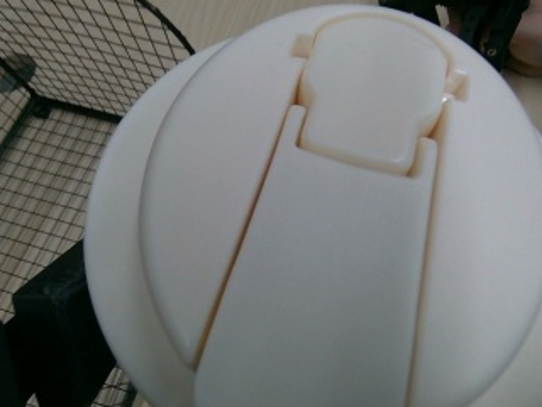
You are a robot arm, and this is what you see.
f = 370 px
1. How far is the surface at (9, 223) beyond the lid at (341, 212) as seen from the camera? Roughly is fine.
The surface at (9, 223) is 26 centimeters farther back.
2. Could you work out the distance between the surface at (351, 77) and the lid at (341, 212)? Roughly is fine.
3 centimeters or so.
3. Straight-line distance, the surface at (160, 60) to the surface at (0, 258)? Roughly is fine.
Roughly 23 centimeters in a straight line.
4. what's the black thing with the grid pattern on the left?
a wire mesh basket or rack
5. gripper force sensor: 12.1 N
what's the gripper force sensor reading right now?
the gripper force sensor reads 12.1 N.
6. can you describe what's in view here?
a round, cream plastic lid with a hinged tab fills most of the view, seen from close up. a black wire mesh basket or rack is on the left, over a pale surface with faint lines. some dark parts poke in at the left edge and the top right corner.
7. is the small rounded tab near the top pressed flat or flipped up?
it looks like it's lying flat.
